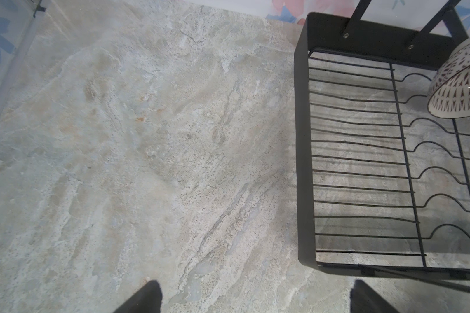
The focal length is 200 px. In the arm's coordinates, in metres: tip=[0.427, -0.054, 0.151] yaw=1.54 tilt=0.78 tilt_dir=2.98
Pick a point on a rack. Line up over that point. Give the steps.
Rack: pixel (409, 180)
Going straight down, the gripper lands at: (241, 261)
Gap right in the image ≈ 0.233 m
Gap up in the image ≈ 0.097 m
Image right, in the arm's axes = (cos(yaw), sin(yaw)) = (cos(1.54), sin(1.54)) = (0.031, 1.000)
Image up, in the arm's axes = (-sin(yaw), cos(yaw)) = (-1.000, 0.031)
Move = gap right × image right + gap up × image up = 0.233 × (0.031, 1.000) + 0.097 × (-1.000, 0.031) = (-0.090, 0.236) m
Goal = tip + move = (0.427, -0.054) + (-0.090, 0.236) = (0.337, 0.182) m
Length of the move = √((-0.090)² + 0.236²) = 0.253 m
Lined up already (within 0.02 m)? 0.253 ≥ 0.02, so no
